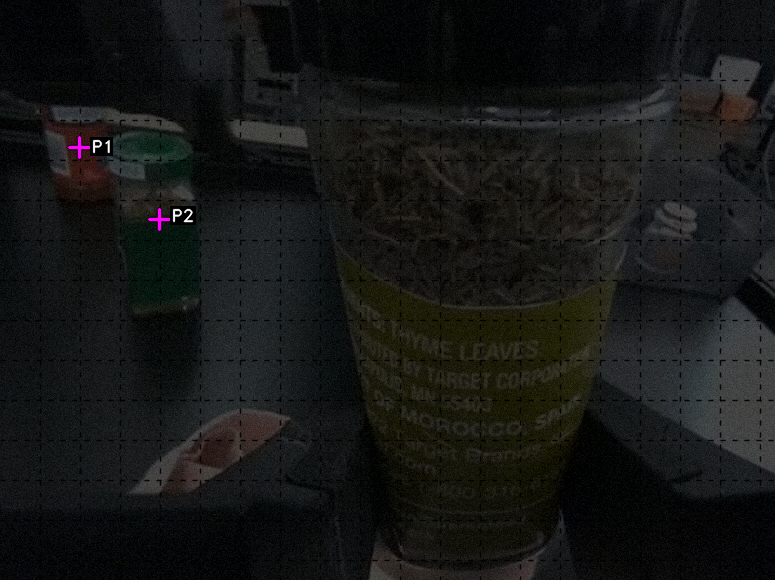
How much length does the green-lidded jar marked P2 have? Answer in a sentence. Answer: The maximum extent of the green-lidded jar marked P2 is roughly 11.3 cm.
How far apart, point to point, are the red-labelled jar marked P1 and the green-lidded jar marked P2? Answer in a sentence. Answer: The Euclidean distance from the red-labelled jar marked P1 to the green-lidded jar marked P2 measures 17.2 cm.
